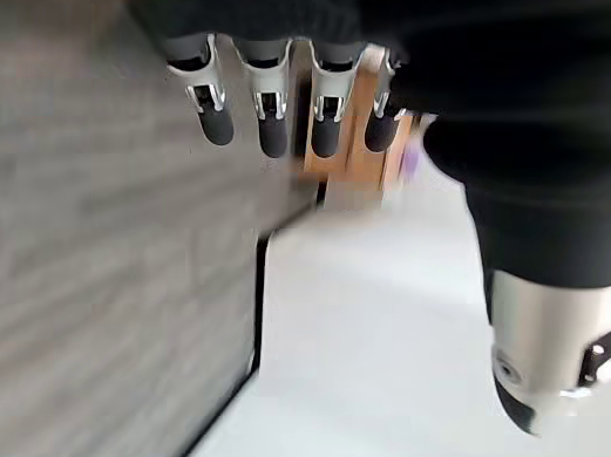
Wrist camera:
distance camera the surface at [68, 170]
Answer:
The surface at [68, 170] sits 69.0 cm from the camera.
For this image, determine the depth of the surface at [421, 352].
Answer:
From where the picture was taken, the surface at [421, 352] is about 121.0 cm away.
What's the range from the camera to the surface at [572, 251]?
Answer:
The surface at [572, 251] sits 6.2 cm from the camera.
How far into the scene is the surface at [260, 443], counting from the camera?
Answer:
The distance between the lens and the surface at [260, 443] is 124.4 cm.
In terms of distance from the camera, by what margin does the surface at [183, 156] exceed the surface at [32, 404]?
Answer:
The depth of the surface at [183, 156] minus the depth of the surface at [32, 404] comes out to 25.8 cm.
